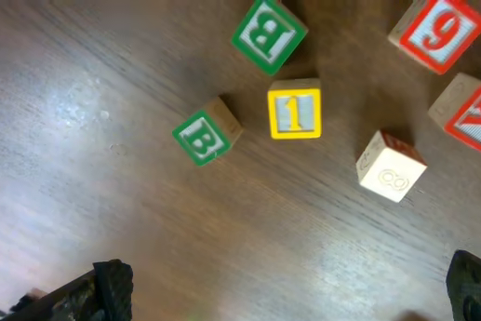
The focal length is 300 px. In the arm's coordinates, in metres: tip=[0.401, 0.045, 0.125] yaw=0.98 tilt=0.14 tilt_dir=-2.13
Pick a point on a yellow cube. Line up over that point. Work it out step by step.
Yellow cube: pixel (294, 111)
Where the gripper would land: (306, 132)
Offset right in the picture ≈ -0.006 m
Offset up in the picture ≈ 0.023 m
Picture right, in the arm's axes = (cos(yaw), sin(yaw)) = (cos(0.98), sin(0.98)) = (0.557, 0.830)
Picture up, in the arm's axes = (-sin(yaw), cos(yaw)) = (-0.830, 0.557)
Move = offset right × picture right + offset up × picture up = -0.006 × (0.557, 0.830) + 0.023 × (-0.830, 0.557) = (-0.022, 0.008) m
Goal = tip + move = (0.401, 0.045) + (-0.022, 0.008) = (0.379, 0.053) m
Distance to move = √((-0.022)² + 0.008²) = 0.023 m
Lined up already (within 0.02 m)? 0.023 ≥ 0.02, so no
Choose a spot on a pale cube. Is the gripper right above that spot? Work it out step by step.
Pale cube: pixel (391, 167)
Where the gripper would land: (306, 132)
Offset right in the picture ≈ 0.055 m
Offset up in the picture ≈ -0.009 m
Picture right, in the arm's axes = (cos(yaw), sin(yaw)) = (cos(0.98), sin(0.98)) = (0.557, 0.830)
Picture up, in the arm's axes = (-sin(yaw), cos(yaw)) = (-0.830, 0.557)
Move = offset right × picture right + offset up × picture up = 0.055 × (0.557, 0.830) + (-0.009) × (-0.830, 0.557) = (0.038, 0.041) m
Goal = tip + move = (0.401, 0.045) + (0.038, 0.041) = (0.439, 0.086) m
Distance to move = √(0.038² + 0.041²) = 0.056 m
Lined up (within 0.02 m)? 0.056 ≥ 0.02, so no
